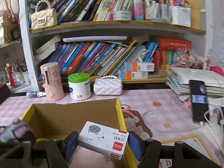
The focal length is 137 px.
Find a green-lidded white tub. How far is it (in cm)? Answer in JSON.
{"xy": [79, 85], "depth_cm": 55.7}
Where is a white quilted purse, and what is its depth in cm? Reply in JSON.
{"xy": [107, 87], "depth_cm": 58.7}
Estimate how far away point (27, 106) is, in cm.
57.5
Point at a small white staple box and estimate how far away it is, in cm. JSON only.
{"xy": [102, 140], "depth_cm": 12.7}
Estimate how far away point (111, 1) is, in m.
0.533
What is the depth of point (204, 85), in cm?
42.0
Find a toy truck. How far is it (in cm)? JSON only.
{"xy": [13, 130], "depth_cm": 17.2}
